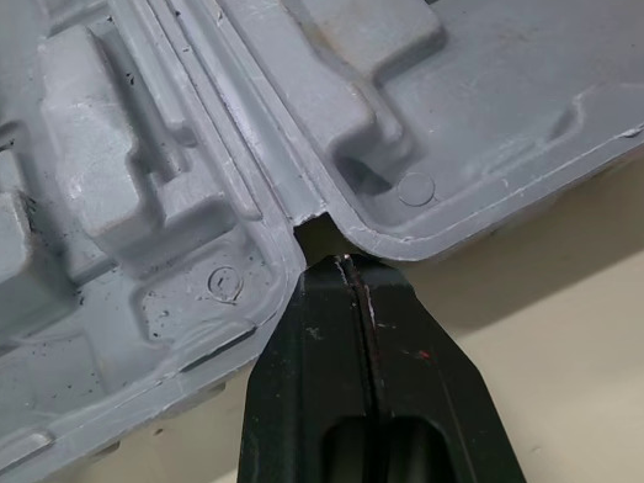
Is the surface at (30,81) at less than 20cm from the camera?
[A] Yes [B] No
A
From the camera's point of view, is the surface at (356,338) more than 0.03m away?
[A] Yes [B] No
A
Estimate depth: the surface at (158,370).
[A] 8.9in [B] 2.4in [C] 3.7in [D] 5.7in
C
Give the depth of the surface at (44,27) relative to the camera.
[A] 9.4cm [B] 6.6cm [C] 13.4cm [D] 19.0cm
C
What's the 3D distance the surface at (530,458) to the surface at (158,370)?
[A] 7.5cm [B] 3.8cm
A
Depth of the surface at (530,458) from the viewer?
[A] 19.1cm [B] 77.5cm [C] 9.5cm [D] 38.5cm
C
